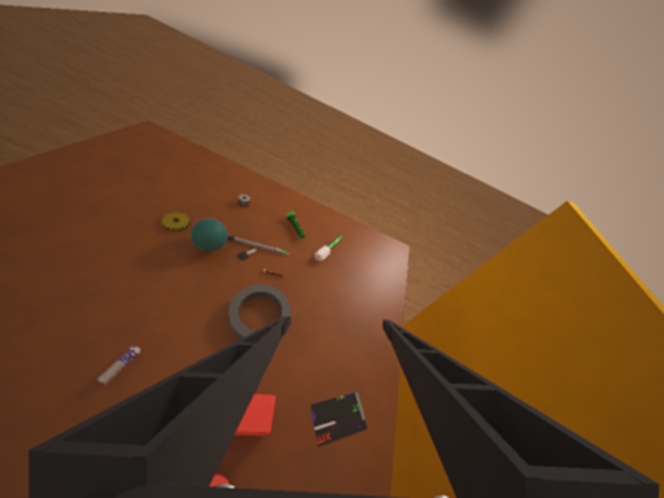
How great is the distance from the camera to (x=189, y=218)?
51.8 centimetres

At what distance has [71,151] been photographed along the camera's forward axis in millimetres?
542

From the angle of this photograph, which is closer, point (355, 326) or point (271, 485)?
point (271, 485)

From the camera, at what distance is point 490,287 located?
25.44 inches

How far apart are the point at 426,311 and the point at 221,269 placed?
0.749 metres

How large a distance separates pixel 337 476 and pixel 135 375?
0.316m

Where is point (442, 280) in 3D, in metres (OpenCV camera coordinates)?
(1.019, 0.292, 2.180)

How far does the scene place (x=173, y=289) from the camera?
421mm

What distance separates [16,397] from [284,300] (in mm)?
342

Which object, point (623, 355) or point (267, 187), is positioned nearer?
point (623, 355)

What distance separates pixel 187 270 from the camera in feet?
1.484

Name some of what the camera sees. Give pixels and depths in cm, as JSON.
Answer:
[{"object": "block", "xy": [258, 416], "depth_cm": 30.3}, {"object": "card", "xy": [337, 418], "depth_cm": 37.8}, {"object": "ball", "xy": [209, 235], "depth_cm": 45.0}, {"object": "battery", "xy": [118, 365], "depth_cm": 32.1}, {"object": "key", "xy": [245, 254], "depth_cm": 51.4}, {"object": "screwdriver", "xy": [324, 250], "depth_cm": 57.1}]

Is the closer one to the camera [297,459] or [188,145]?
[297,459]

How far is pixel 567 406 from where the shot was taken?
376mm

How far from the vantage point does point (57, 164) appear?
1.666 feet

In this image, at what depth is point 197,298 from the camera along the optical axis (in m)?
0.425

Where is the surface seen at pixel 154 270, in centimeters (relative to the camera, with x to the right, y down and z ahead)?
(-32.2, 3.9, 43.2)

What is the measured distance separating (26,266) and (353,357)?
0.553 metres
